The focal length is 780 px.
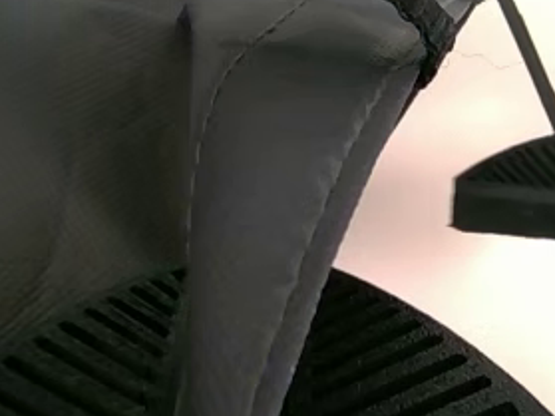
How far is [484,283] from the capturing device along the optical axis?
0.452 metres

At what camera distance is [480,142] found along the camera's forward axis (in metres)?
0.488

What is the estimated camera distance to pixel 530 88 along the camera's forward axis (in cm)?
53.1

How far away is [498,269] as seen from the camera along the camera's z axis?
0.461 meters

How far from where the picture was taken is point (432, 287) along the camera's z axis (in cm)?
43.1

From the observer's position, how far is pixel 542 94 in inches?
21.15

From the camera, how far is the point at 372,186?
0.434 m

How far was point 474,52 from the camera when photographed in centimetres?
51.2
